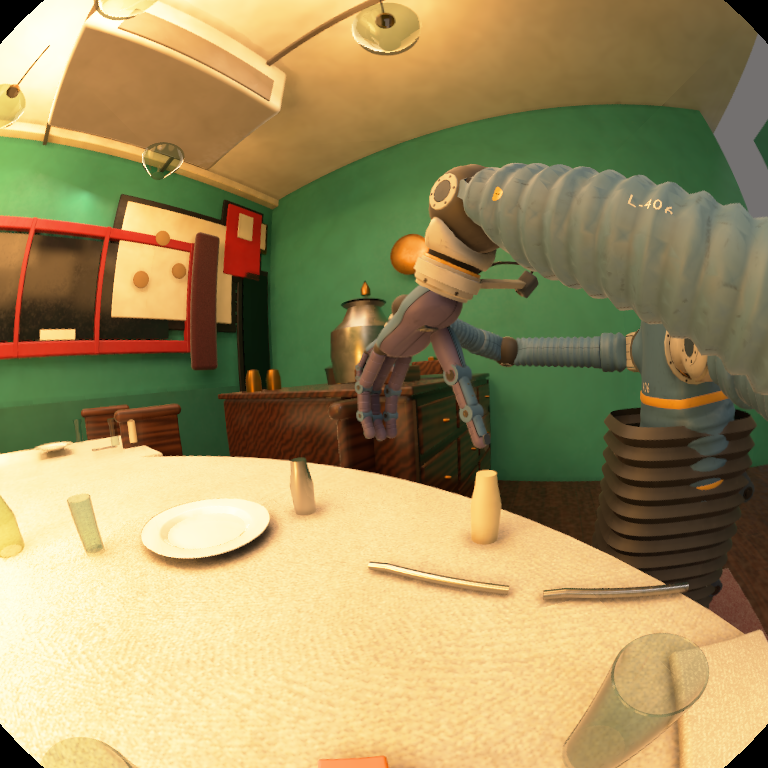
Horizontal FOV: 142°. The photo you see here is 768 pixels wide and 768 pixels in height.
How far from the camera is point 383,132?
2696mm

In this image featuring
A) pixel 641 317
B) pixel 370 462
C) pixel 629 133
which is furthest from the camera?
pixel 629 133

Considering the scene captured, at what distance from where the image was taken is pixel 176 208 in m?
2.584

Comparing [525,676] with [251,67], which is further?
[251,67]

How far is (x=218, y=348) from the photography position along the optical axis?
10.863 feet

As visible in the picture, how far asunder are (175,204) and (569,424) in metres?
4.757

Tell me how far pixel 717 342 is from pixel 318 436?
1.454 metres

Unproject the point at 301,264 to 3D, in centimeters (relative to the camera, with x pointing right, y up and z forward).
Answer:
(-107.1, 155.2, 371.7)

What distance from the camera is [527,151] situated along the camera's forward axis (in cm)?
224.8

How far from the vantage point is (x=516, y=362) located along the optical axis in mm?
1077

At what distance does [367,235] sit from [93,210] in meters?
3.096

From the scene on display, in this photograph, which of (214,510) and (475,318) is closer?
(214,510)

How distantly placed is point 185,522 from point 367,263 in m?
3.151

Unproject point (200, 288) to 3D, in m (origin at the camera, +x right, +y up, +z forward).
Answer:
(-1.999, 1.040, 2.851)

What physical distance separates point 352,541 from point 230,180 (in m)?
4.432

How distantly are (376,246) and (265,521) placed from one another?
315.6 centimetres

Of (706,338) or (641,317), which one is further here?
(641,317)

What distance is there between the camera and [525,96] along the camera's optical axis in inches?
75.92

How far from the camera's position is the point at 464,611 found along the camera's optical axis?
0.316 metres

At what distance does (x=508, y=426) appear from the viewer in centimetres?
262.4

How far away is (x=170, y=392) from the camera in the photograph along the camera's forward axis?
271.3 centimetres

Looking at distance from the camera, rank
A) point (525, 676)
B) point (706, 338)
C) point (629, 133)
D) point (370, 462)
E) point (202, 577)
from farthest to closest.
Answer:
point (629, 133) → point (370, 462) → point (202, 577) → point (525, 676) → point (706, 338)

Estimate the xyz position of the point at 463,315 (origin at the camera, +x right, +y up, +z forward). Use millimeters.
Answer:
(740, 637, 2765)
